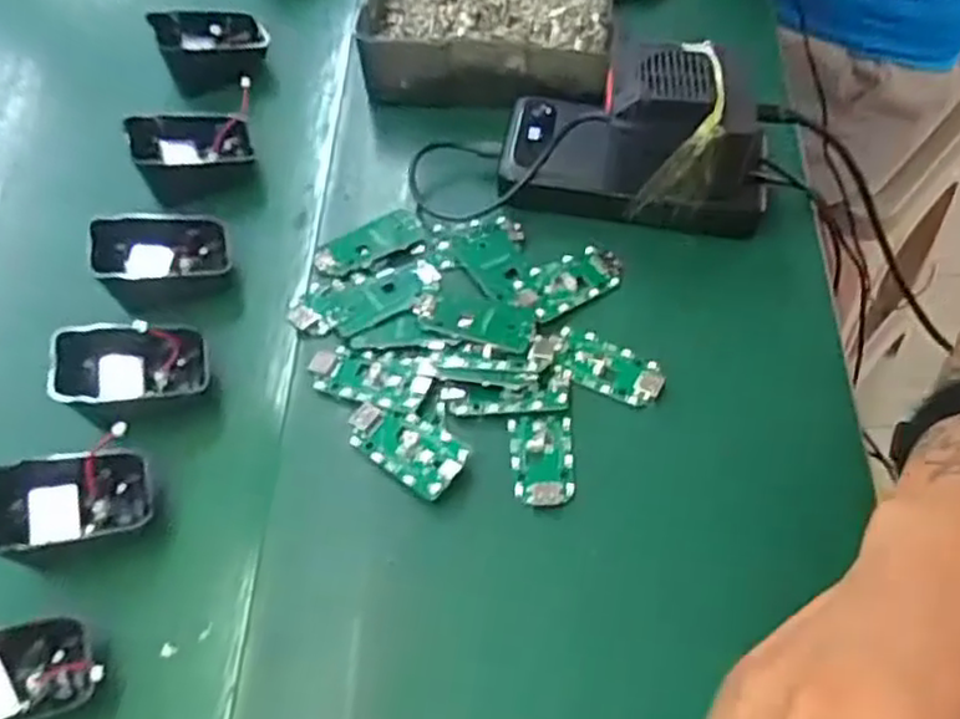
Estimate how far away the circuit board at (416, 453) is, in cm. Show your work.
Edge pixels: (358, 407), (455, 482)
True size ≈ 6.0 cm
Size in the image = √((455 − 358)² + (482 − 407)²) = 123 px
Focal length ≈ 790 px
Distance from the camera = focal length × true size / size in the image = 790 × 6.0 / 123 = 38.5 cm
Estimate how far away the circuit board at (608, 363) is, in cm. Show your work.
Edge pixels: (551, 340), (663, 391)
True size ≈ 6.6 cm
Size in the image = √((663 − 551)² + (391 − 340)²) = 123 px
Distance from the camera = focal length × true size / size in the image = 790 × 6.6 / 123 = 42.4 cm
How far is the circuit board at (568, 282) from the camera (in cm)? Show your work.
Edge pixels: (521, 305), (614, 255)
True size ≈ 5.9 cm
Size in the image = √((614 − 521)² + (305 − 255)²) = 106 px
Distance from the camera = focal length × true size / size in the image = 790 × 5.9 / 106 = 44.0 cm
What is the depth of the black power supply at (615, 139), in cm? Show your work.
Edge pixels: (504, 139), (762, 139)
True size ≈ 14.6 cm
Size in the image = 762 − 504 = 258 px
Distance from the camera = focal length × true size / size in the image = 790 × 14.6 / 258 = 44.7 cm
